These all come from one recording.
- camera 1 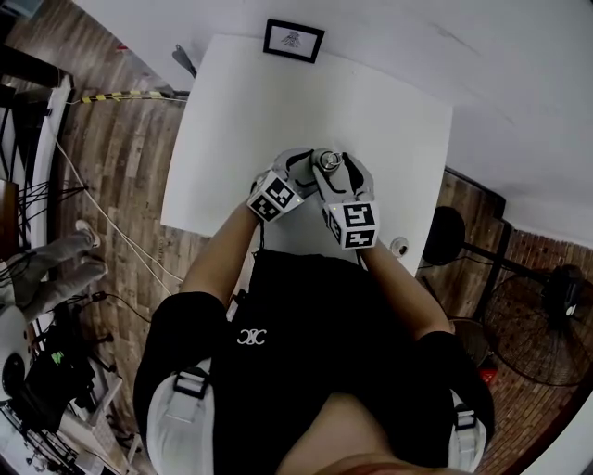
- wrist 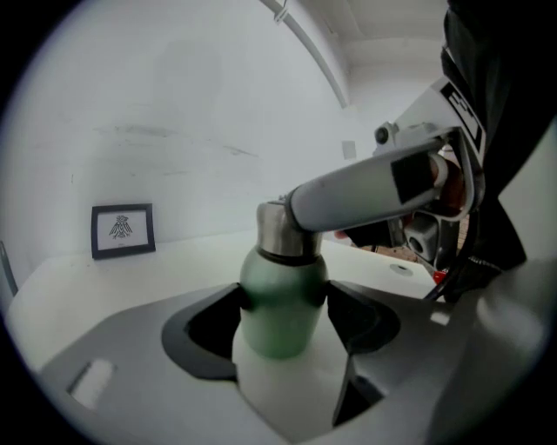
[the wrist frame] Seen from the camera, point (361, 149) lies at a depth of 54.2 inches.
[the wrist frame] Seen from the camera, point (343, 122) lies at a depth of 50.4 inches.
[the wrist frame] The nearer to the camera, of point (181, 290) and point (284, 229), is point (284, 229).
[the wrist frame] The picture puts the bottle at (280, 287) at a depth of 3.3 inches.
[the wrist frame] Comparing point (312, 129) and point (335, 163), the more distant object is point (335, 163).
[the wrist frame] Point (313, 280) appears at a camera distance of 3.5 inches.
